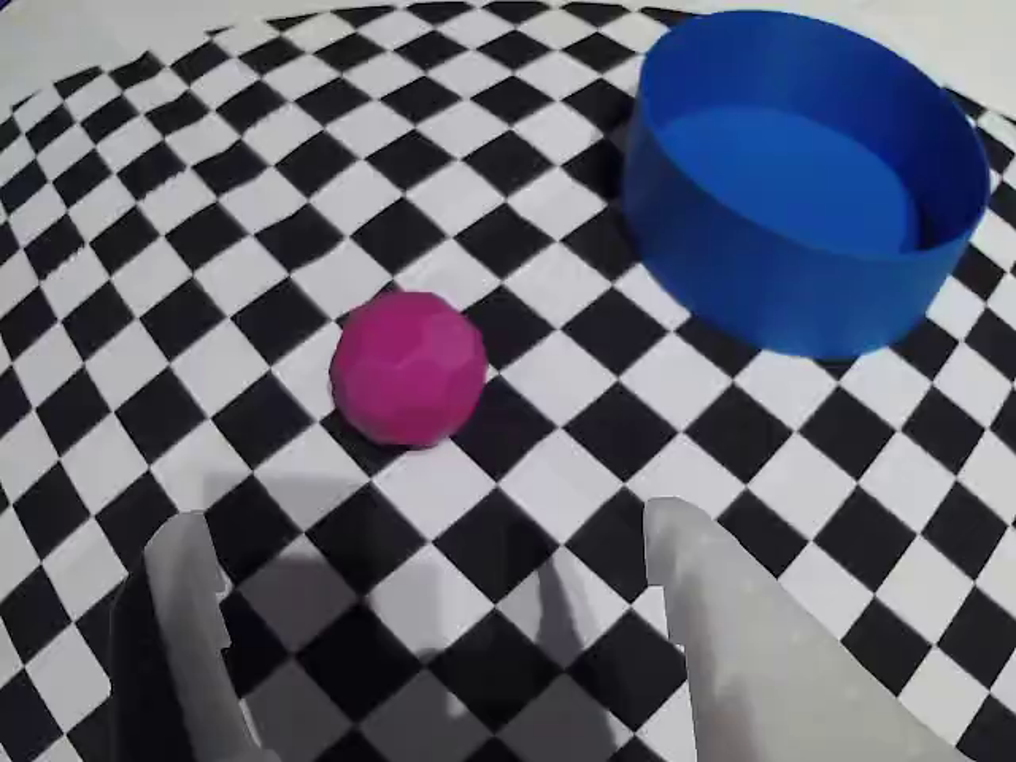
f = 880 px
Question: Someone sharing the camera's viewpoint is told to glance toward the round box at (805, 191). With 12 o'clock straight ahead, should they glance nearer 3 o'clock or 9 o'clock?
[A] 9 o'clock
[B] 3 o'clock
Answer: B

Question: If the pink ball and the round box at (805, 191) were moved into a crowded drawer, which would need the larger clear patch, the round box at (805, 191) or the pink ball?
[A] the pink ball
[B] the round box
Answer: B

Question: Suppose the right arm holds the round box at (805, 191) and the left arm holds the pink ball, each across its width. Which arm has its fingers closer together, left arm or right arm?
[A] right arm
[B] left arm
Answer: B

